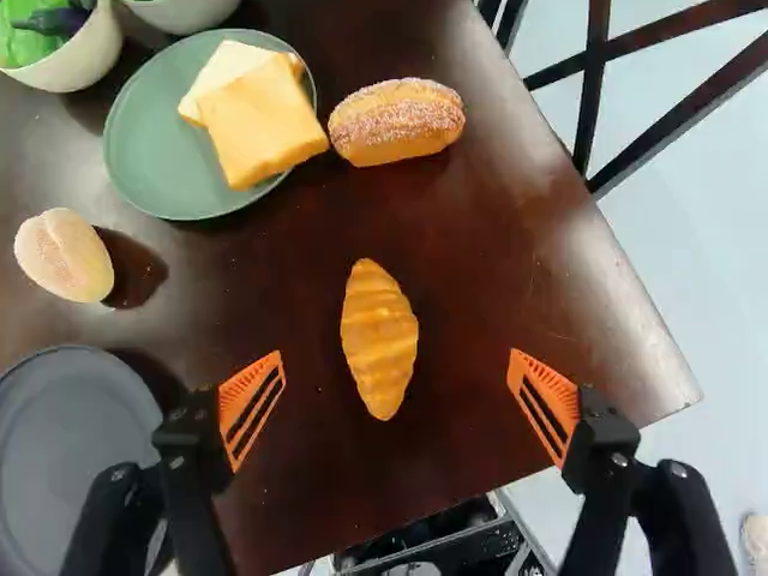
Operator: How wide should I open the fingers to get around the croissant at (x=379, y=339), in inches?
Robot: ~2.6 in.
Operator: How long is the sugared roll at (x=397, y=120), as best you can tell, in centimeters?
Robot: ~13.3 cm.
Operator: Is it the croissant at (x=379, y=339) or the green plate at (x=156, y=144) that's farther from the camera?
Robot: The green plate.
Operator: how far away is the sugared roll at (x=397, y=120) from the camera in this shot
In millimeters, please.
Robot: ~262 mm.
